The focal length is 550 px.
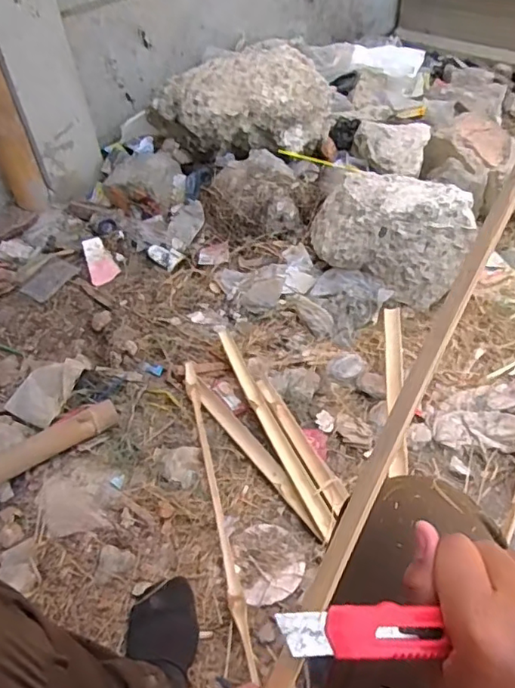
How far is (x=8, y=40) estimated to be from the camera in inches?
46.80

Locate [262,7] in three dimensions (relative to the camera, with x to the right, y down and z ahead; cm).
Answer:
(1.5, -100.5, 164.6)

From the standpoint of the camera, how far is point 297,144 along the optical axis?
1361 millimetres

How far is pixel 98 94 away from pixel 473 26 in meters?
1.328

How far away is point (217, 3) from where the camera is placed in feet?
5.083

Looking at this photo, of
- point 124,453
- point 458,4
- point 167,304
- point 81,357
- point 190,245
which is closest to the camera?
point 124,453

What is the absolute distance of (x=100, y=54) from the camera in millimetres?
1397

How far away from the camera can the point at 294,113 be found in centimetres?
133.0

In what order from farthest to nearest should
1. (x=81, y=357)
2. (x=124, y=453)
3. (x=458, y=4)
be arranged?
(x=458, y=4)
(x=81, y=357)
(x=124, y=453)

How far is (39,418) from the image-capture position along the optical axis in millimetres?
1014

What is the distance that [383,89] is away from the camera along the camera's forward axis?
5.311ft

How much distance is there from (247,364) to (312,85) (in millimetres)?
755

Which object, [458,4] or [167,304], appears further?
[458,4]

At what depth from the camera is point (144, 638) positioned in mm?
751

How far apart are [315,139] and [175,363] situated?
69.1 cm

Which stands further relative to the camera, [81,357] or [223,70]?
[223,70]

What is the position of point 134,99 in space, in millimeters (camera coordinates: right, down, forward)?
(-346, -684, 1540)

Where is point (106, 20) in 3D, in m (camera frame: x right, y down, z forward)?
(-0.374, -0.803, 1.364)

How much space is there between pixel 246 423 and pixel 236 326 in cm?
24.6

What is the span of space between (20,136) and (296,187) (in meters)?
0.671

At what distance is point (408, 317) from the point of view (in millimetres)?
1181

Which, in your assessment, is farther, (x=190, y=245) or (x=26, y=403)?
(x=190, y=245)

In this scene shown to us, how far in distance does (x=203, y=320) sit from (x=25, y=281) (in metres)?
0.445
